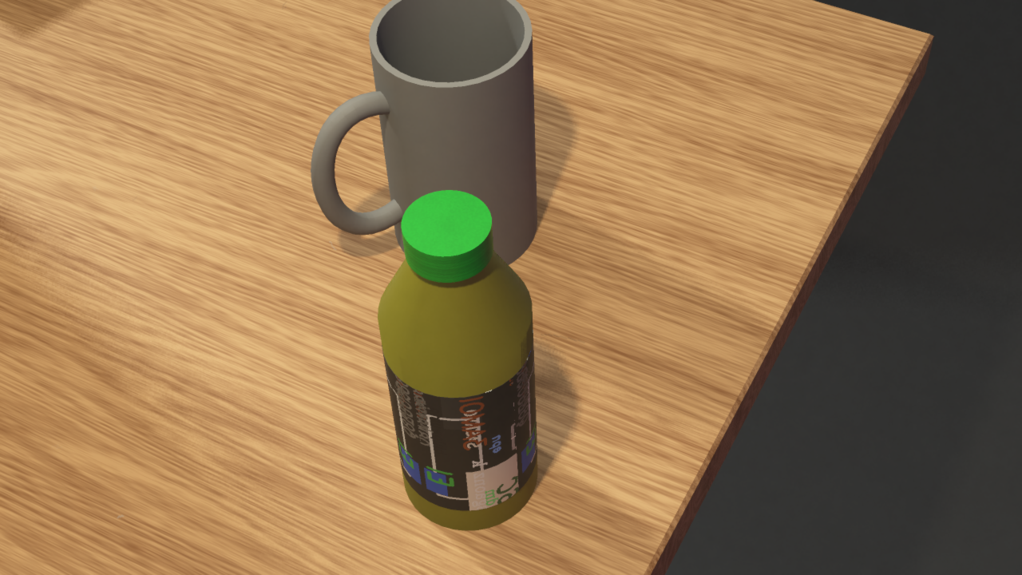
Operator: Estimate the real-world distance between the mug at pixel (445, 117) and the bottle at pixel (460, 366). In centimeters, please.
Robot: 13.3 cm
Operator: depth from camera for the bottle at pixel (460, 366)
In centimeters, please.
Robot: 50.1 cm
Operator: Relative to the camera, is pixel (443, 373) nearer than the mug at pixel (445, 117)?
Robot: yes
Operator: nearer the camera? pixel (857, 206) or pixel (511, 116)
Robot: pixel (511, 116)
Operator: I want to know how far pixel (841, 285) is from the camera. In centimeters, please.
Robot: 181.0 cm
